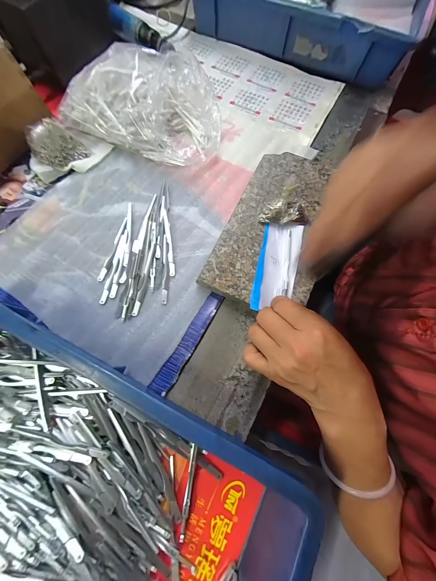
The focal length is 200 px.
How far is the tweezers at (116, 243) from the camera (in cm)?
29.2
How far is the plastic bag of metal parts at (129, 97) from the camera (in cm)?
31.7
